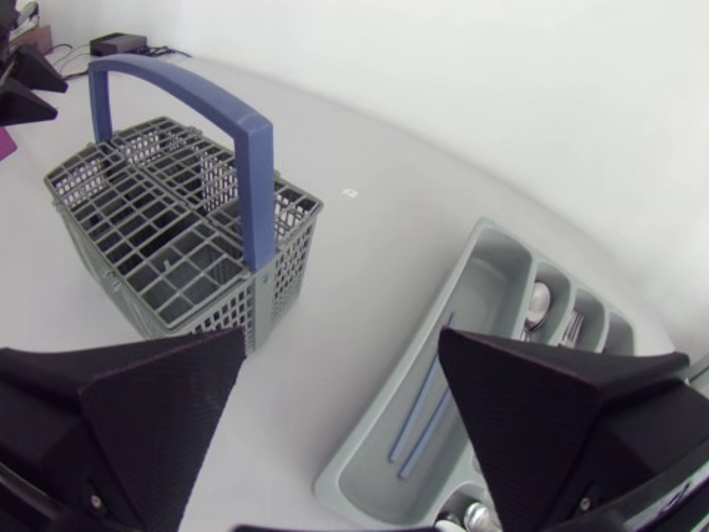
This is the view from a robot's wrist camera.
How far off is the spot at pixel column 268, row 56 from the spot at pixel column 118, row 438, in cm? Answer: 83.9
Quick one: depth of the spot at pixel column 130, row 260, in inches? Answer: 6.9
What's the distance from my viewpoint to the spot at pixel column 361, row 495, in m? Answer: 0.220
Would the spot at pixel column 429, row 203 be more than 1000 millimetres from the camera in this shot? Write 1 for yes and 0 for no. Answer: 0
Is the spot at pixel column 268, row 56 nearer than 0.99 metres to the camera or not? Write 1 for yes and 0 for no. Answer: 1
